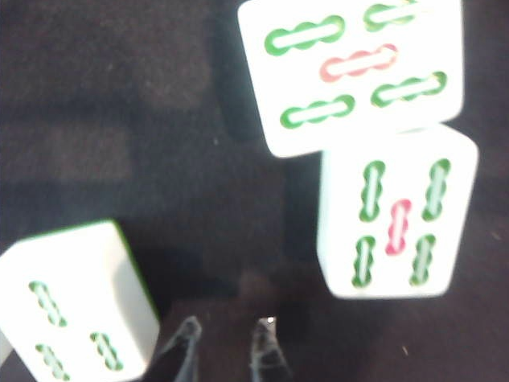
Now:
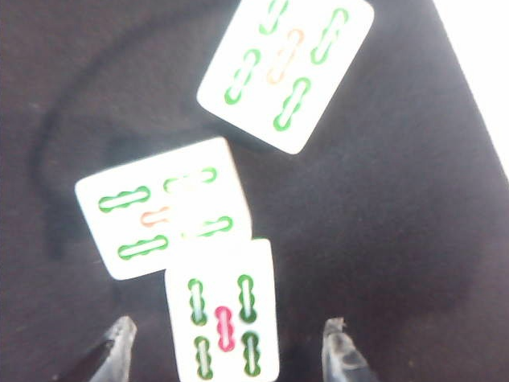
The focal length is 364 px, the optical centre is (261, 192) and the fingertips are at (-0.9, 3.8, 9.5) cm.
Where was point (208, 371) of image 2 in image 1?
[366, 278]
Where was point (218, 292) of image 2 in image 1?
[402, 181]
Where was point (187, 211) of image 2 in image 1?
[390, 61]
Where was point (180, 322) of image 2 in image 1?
[344, 218]
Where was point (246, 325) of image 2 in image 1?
[426, 223]
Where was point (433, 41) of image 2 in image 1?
out of view
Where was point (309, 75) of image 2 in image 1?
out of view
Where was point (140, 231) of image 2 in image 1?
[318, 87]
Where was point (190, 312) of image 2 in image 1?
[360, 206]
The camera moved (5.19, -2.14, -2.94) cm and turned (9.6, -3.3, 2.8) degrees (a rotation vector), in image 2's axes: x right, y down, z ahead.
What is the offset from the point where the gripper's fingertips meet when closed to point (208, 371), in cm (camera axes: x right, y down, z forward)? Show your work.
Match in image 1: (366, 278)
Lens distortion: small
With the camera's turn undone = (366, 278) rotated by (-9.6, 3.3, -2.8) degrees = (402, 342)
Shift in x = 402 - 208 = 194 px
Pixels from centre = 402 - 261 = 141 px
Depth = (focal length * move right - pixels from centre * move ahead) / shift = (364 * 5.19 - 141 * (-2.94)) / 194 = (1889.16 - (-414.54)) / 194 = 2303.7 / 194 = 11.9 cm
Right of the camera = (x - centre x) * depth / focal length = (208 - 261) * 11.9 / 364 = -1.7 cm
Down from the camera = (y - centre y) * depth / focal length = (371 - 192) * 11.9 / 364 = 5.9 cm
Offset = (right, down, depth) - fingertips = (-1.7, 5.9, 11.9) - (-0.9, 3.8, 9.5) = (-0.8, 2.1, 2.4) cm
Between the fingers? no
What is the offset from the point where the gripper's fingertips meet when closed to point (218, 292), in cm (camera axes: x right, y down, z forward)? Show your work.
Match in image 1: (402, 181)
Lens distortion: small
With the camera's turn undone = (402, 181) rotated by (-9.6, 3.3, -2.8) degrees = (429, 235)
Shift in x = 429 - 218 = 211 px
Pixels from centre = 429 - 261 = 168 px
Depth = (focal length * move right - pixels from centre * move ahead) / shift = (364 * 5.19 - 168 * (-2.94)) / 211 = (1889.16 - (-493.92)) / 211 = 2383.08 / 211 = 11.3 cm
Right of the camera = (x - centre x) * depth / focal length = (218 - 261) * 11.3 / 364 = -1.3 cm
Down from the camera = (y - centre y) * depth / focal length = (292 - 192) * 11.3 / 364 = 3.1 cm
Offset = (right, down, depth) - fingertips = (-1.3, 3.1, 11.3) - (-0.9, 3.8, 9.5) = (-0.4, -0.7, 1.8) cm
Between the fingers? no
